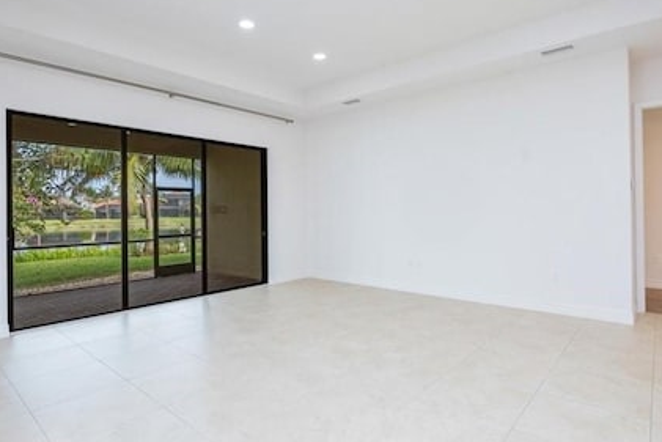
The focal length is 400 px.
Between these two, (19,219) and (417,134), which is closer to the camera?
(19,219)

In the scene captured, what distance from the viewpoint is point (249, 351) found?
3684 mm

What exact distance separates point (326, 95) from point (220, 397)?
494cm

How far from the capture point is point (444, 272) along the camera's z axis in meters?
5.89

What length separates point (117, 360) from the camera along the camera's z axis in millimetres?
3445

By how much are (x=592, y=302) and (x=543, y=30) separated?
10.1 ft

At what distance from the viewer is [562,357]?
11.4ft

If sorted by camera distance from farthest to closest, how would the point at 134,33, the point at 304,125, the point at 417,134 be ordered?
the point at 304,125 > the point at 417,134 > the point at 134,33

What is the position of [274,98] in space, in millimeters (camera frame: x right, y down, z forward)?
(-884, -1908, 6159)

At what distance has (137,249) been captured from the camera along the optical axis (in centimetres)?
668

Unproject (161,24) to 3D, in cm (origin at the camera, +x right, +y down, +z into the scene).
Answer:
(-184, -213, 424)

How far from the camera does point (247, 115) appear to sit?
6658 millimetres

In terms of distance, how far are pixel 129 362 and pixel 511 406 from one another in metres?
2.98

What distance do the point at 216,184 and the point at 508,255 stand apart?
523 centimetres

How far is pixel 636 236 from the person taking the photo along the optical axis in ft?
16.0

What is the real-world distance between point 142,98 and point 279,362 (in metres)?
3.97

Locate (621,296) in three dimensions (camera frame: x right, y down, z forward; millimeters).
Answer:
(3188, 822, 4506)

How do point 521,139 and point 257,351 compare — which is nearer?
point 257,351

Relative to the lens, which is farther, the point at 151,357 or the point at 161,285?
the point at 161,285

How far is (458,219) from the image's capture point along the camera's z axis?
572cm

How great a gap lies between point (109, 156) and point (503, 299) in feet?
18.6

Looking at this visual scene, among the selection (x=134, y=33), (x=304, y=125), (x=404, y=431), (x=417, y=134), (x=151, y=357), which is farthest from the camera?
(x=304, y=125)

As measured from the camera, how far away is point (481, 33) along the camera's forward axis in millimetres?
4687
